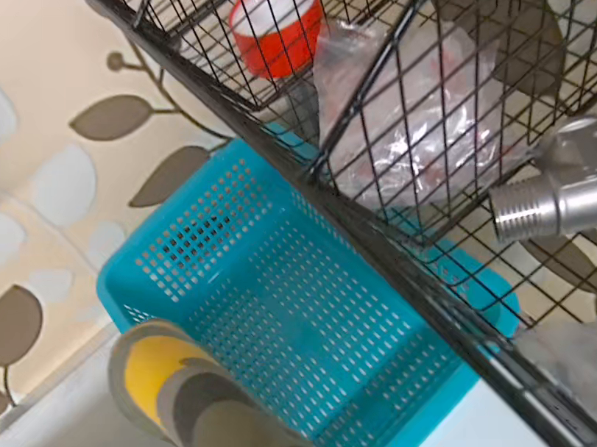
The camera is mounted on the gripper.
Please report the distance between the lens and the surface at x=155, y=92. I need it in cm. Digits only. 51.6
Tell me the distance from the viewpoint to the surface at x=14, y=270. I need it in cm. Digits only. 50.9
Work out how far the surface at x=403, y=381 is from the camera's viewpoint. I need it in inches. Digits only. 18.2
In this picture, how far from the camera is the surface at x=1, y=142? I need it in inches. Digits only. 17.4
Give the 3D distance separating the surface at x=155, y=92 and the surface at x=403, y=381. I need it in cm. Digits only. 36.6
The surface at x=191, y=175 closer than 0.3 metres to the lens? No
